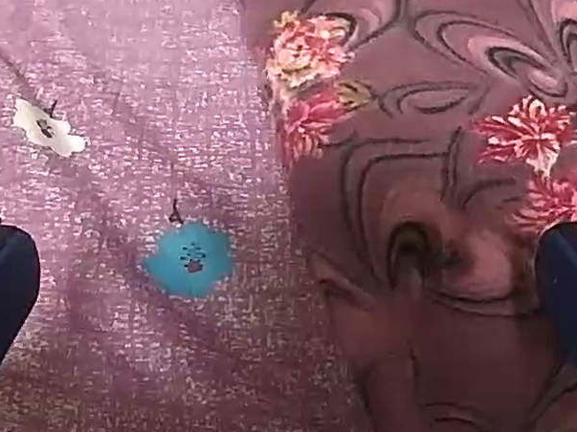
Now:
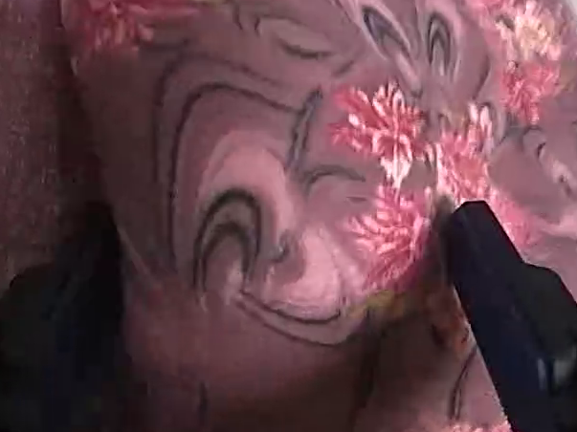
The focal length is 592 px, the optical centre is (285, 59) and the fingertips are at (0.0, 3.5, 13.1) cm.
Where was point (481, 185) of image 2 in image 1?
out of view
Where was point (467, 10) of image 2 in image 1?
out of view
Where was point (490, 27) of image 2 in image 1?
out of view
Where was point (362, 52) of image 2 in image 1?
[491, 85]
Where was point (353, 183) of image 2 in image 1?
[505, 187]
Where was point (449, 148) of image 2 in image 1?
out of view
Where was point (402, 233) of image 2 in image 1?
[562, 211]
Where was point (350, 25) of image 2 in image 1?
[476, 70]
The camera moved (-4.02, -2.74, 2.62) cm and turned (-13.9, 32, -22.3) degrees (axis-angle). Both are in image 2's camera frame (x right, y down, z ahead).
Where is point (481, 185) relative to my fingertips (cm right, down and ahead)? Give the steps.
In image 1: out of view, so can't triangulate
Depth ≈ 13.9 cm
Right of the camera ≈ 4.9 cm
Down from the camera ≈ 3.2 cm
From the fingertips = (right, down, depth) - fingertips = (4.9, 3.2, 13.9) - (0.0, 3.5, 13.1) = (4.9, -0.3, 0.8) cm
Would closing now pinch that exact spot? maybe
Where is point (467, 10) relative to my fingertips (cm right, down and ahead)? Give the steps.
In image 1: out of view, so can't triangulate
Depth ≈ 17.0 cm
Right of the camera ≈ 5.4 cm
Down from the camera ≈ -1.5 cm
From the fingertips = (right, down, depth) - fingertips = (5.4, -1.5, 17.0) - (0.0, 3.5, 13.1) = (5.4, -5.0, 3.9) cm
Would closing now pinch that exact spot? no
